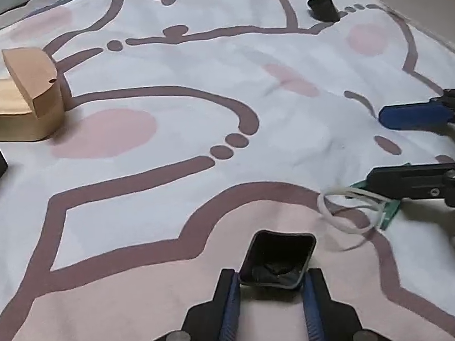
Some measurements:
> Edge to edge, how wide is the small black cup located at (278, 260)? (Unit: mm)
27 mm
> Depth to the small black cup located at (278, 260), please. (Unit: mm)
133 mm
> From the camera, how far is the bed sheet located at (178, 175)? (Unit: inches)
6.2 in
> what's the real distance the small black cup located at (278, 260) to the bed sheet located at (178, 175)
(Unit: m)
0.068 m
